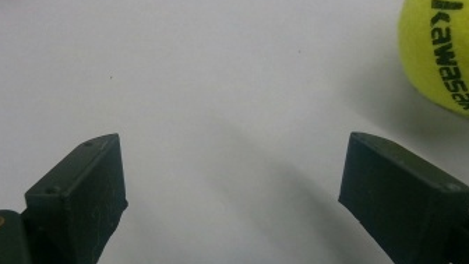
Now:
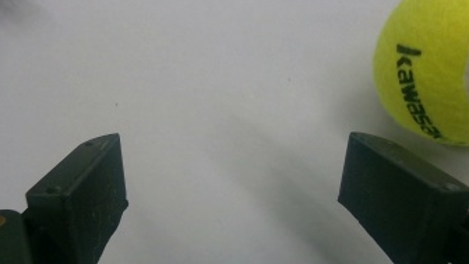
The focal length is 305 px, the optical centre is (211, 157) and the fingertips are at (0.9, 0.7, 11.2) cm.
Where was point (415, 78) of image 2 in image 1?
[453, 36]
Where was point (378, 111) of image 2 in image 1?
[399, 83]
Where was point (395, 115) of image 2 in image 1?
[421, 84]
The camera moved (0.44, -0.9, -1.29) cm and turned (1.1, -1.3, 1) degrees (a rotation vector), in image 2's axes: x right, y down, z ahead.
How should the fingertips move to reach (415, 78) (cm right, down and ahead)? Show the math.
In image 1: (453, 36)
Lens distortion: small
Without the rotation = (453, 36) rotated by (-1.1, 1.3, -1) degrees = (460, 36)
Disparity in x = 460 - 415 = 45 px
Pixels from centre = 460 - 211 = 249 px
Depth = (focal length × move right - pixels from centre × move ahead) / disparity = (305 × 0.44 - 249 × (-1.29)) / 45 = (134.2 - (-321.21)) / 45 = 455.41 / 45 = 10.1 cm
Right of the camera = (x - centre x) × depth / focal length = (415 - 211) × 10.1 / 305 = 6.8 cm
Down from the camera = (y - centre y) × depth / focal length = (78 - 157) × 10.1 / 305 = -2.6 cm
Offset = (right, down, depth) - fingertips = (6.8, -2.6, 10.1) - (0.9, 0.7, 11.2) = (5.9, -3.3, -1.1) cm
Would the fingertips close on that exact spot? no
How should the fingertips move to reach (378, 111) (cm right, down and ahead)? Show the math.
In image 1: (399, 83)
Lens distortion: small
Without the rotation = (399, 83) rotated by (-1.1, 1.3, -1) degrees = (406, 85)
Disparity in x = 406 - 378 = 28 px
Pixels from centre = 406 - 211 = 195 px
Depth = (focal length × move right - pixels from centre × move ahead) / disparity = (305 × 0.44 - 195 × (-1.29)) / 28 = (134.2 - (-251.55)) / 28 = 385.75 / 28 = 13.8 cm
Right of the camera = (x - centre x) × depth / focal length = (378 - 211) × 13.8 / 305 = 7.6 cm
Down from the camera = (y - centre y) × depth / focal length = (111 - 157) × 13.8 / 305 = -2.1 cm
Offset = (right, down, depth) - fingertips = (7.6, -2.1, 13.8) - (0.9, 0.7, 11.2) = (6.7, -2.8, 2.6) cm
Would the fingertips close on that exact spot? no
